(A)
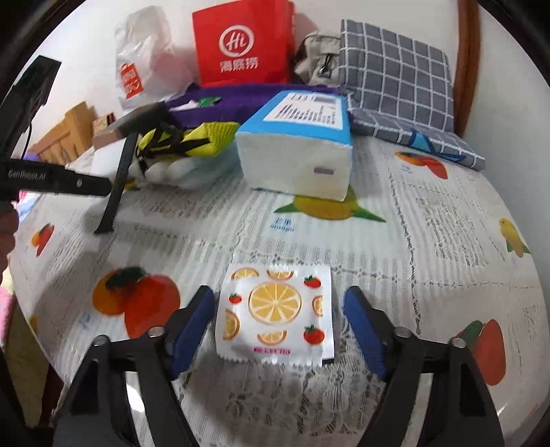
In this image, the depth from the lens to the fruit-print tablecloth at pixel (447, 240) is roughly 5.5 inches.
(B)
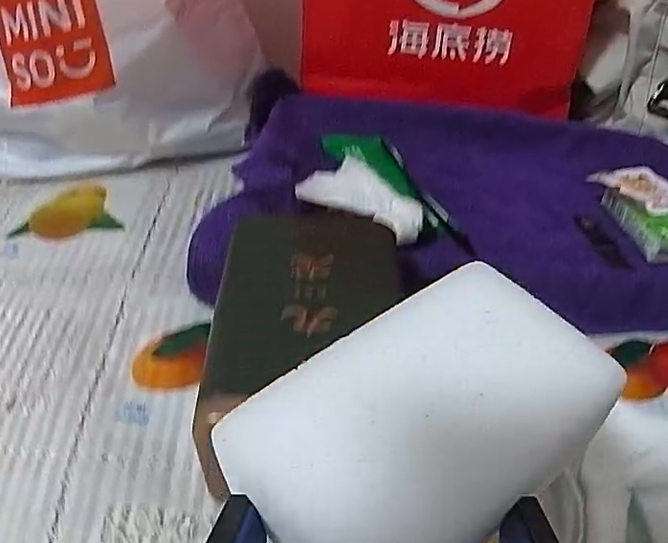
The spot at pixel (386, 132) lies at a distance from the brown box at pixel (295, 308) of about 10.4 inches.
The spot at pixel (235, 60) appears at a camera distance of 16.5 inches.
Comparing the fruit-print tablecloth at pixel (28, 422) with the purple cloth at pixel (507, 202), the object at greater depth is the purple cloth.
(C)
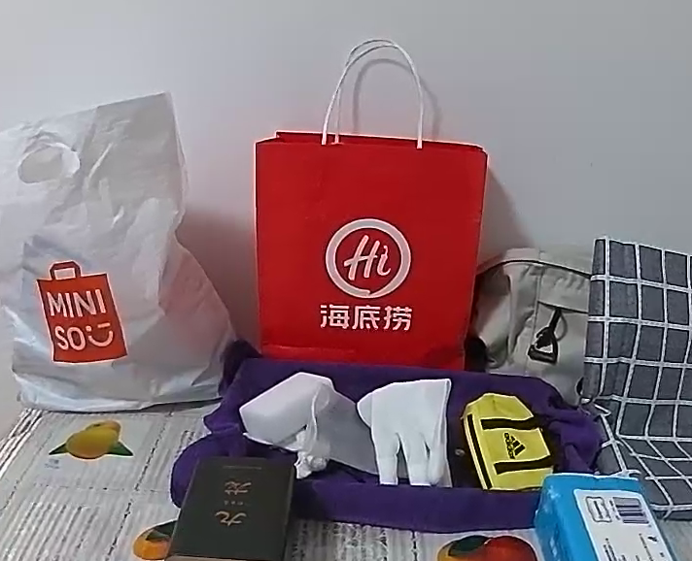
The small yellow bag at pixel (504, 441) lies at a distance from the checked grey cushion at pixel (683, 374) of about 9.9 inches.
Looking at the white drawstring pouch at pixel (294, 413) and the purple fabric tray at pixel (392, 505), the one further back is the white drawstring pouch.
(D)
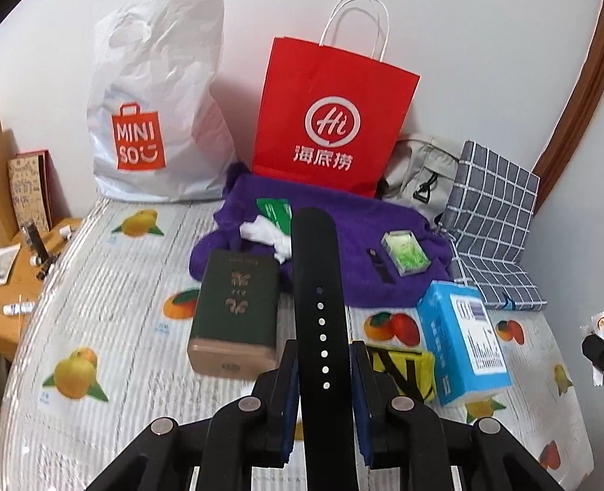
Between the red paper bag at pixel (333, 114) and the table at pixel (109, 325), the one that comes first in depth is the table.
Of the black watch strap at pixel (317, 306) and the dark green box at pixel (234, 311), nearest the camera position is the black watch strap.
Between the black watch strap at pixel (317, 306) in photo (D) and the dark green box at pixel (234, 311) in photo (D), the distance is 6.4 inches.
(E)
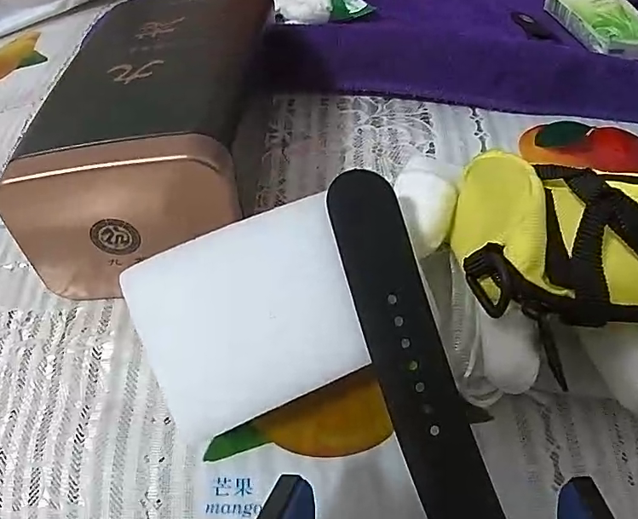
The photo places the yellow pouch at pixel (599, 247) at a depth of 5.2 inches.
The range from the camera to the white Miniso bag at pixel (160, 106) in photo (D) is 11.8 inches.
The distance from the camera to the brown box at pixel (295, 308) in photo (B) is 9.2 inches.
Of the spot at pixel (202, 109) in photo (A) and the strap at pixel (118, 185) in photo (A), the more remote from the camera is the spot at pixel (202, 109) in photo (A).
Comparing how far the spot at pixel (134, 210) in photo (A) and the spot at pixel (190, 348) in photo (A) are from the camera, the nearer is the spot at pixel (190, 348) in photo (A).
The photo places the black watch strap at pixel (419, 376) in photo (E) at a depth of 5.4 inches.
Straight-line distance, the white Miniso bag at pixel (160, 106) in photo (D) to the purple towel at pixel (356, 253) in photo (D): 13.9 inches.
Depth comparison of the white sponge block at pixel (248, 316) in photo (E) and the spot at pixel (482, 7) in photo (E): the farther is the spot at pixel (482, 7) in photo (E).
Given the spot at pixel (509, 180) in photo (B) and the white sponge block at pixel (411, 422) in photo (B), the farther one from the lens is the spot at pixel (509, 180) in photo (B).
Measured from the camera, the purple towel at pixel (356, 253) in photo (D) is 17.1 inches away.
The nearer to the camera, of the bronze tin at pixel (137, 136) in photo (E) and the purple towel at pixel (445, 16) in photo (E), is the bronze tin.
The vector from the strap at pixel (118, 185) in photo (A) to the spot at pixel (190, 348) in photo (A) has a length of 8.0 inches.
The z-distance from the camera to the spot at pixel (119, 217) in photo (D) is 15.3 inches.
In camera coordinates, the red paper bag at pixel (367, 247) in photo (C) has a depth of 24.0 inches.
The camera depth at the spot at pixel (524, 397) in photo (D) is 11.5 inches.
